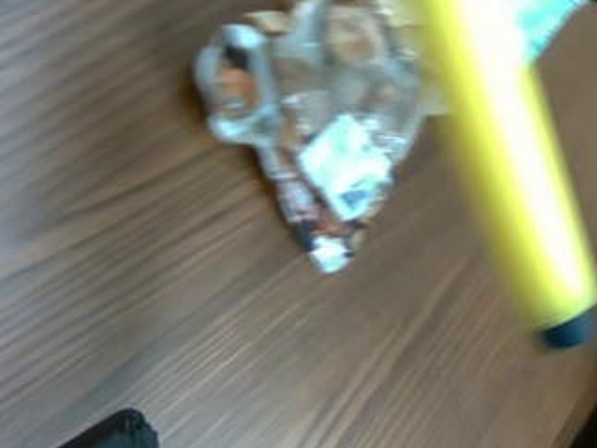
Prompt: Are the camera and the surface at x=8, y=430 separated by more than 40 centimetres? Answer in JSON.
Response: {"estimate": false}

Prompt: Okay, how far behind the surface at x=219, y=106 does the surface at x=352, y=286 sit (centimetres)? Answer in JSON.
Response: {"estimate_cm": 7}

Prompt: Find the distance between the surface at x=170, y=343 and the camera. (in centimetres) Answer in JSON.
Response: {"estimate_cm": 31}

